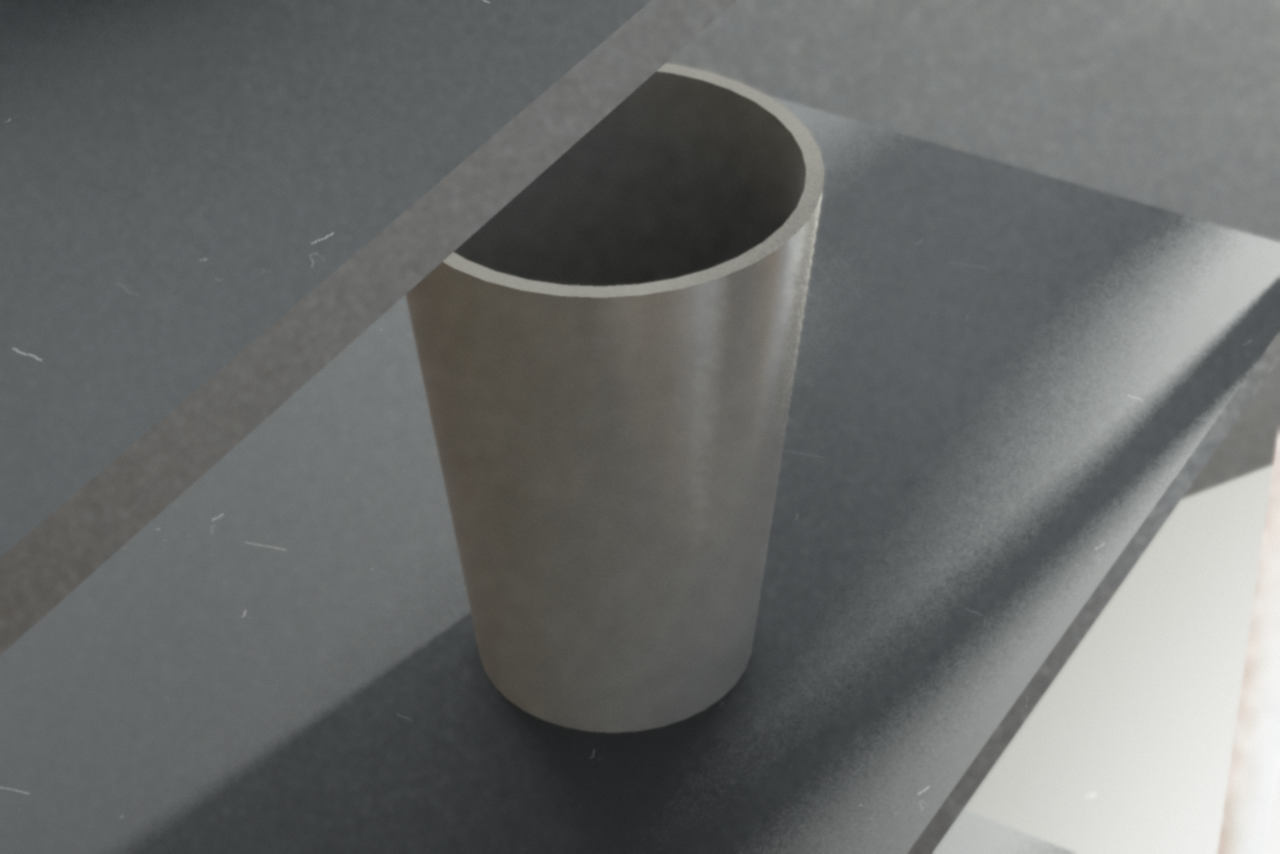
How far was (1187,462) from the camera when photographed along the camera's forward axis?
59.3 cm

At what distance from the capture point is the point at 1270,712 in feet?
2.367

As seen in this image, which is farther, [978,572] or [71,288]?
[978,572]

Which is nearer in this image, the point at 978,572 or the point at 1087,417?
the point at 978,572

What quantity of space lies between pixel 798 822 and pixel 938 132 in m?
0.679

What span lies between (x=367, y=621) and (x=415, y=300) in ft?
0.299

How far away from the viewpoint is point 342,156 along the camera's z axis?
30.3 cm

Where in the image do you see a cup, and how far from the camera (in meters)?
(625, 400), 0.477 meters

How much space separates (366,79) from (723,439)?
0.185 m

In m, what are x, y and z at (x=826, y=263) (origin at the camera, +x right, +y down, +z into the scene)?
(0.041, -0.036, 0.649)

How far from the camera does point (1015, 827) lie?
1097 mm

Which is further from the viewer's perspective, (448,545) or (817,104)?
(817,104)

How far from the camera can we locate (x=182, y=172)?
30.1cm

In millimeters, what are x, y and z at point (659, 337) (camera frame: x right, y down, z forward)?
(3, -14, 469)

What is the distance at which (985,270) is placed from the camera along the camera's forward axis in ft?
2.119

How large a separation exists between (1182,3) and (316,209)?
0.939 meters

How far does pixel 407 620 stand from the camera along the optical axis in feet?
1.827

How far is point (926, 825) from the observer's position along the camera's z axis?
513 millimetres
